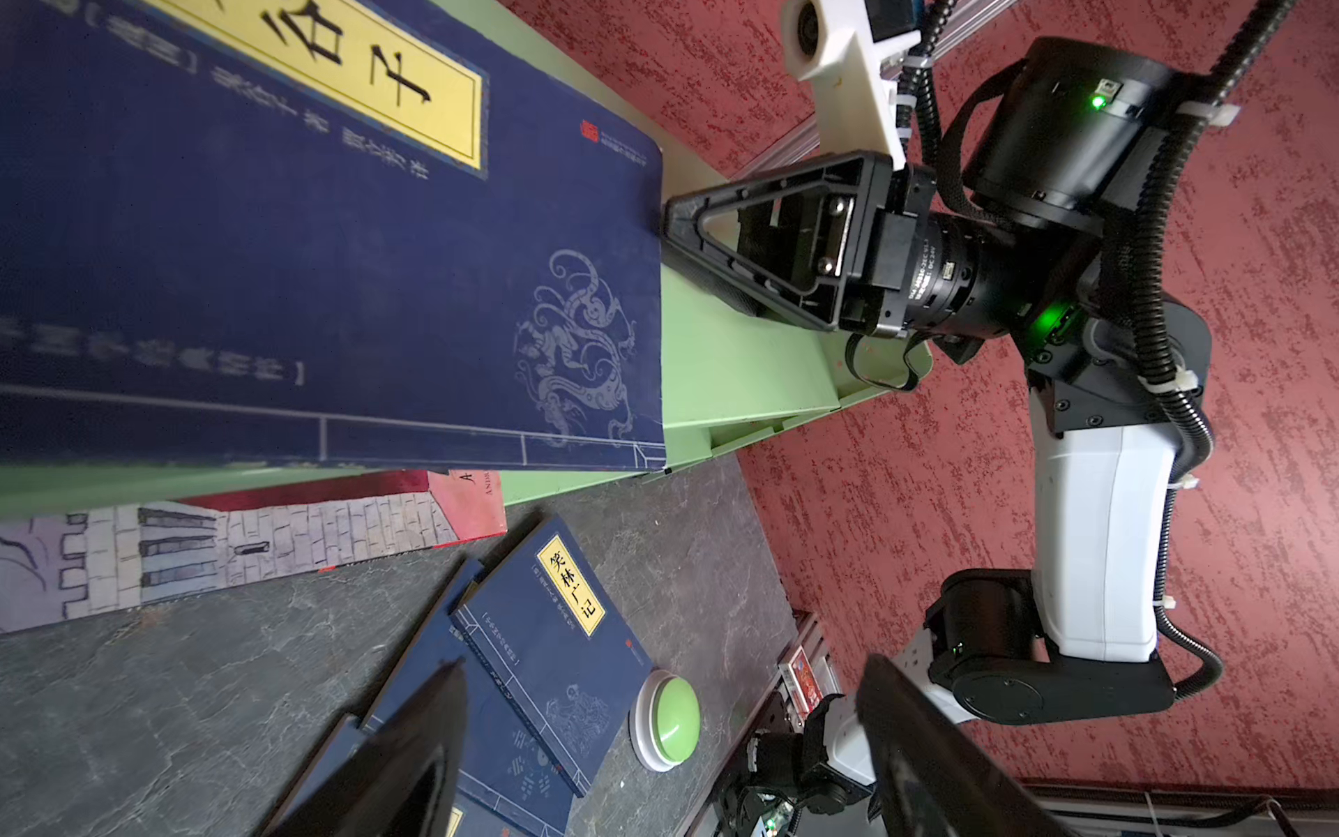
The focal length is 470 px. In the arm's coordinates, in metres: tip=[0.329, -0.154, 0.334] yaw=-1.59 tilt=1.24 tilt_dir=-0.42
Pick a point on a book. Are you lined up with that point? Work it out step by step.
Book: pixel (551, 637)
Spot straight below the gripper: (246, 726)
Offset right in the picture ~ 0.192 m
Offset up in the picture ~ 0.067 m
Picture right, in the arm's axes = (cos(yaw), sin(yaw)) = (cos(-1.59), sin(-1.59)) = (-0.019, -1.000)
Picture up, in the arm's axes = (-sin(yaw), cos(yaw)) = (1.000, -0.019)
Move = offset right * picture right + offset up * picture up = 0.192 * (-0.019, -1.000) + 0.067 * (1.000, -0.019) = (0.063, -0.193) m
Target = tip + move = (0.329, -0.154) + (0.063, -0.193) = (0.392, -0.347) m
Distance to move = sqrt(0.063**2 + (-0.193)**2) = 0.203 m
Lined up (within 0.02 m)? 0.203 >= 0.02, so no
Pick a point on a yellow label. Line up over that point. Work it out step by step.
Yellow label: pixel (555, 559)
Spot straight below the gripper: (246, 726)
Offset right in the picture ~ 0.186 m
Offset up in the picture ~ 0.131 m
Picture right, in the arm's axes = (cos(yaw), sin(yaw)) = (cos(-1.59), sin(-1.59)) = (-0.019, -1.000)
Picture up, in the arm's axes = (-sin(yaw), cos(yaw)) = (1.000, -0.019)
Move = offset right * picture right + offset up * picture up = 0.186 * (-0.019, -1.000) + 0.131 * (1.000, -0.019) = (0.127, -0.188) m
Target = tip + move = (0.329, -0.154) + (0.127, -0.188) = (0.456, -0.342) m
Distance to move = sqrt(0.127**2 + (-0.188)**2) = 0.227 m
Lined up to begin with (within 0.02 m)? 0.227 >= 0.02, so no
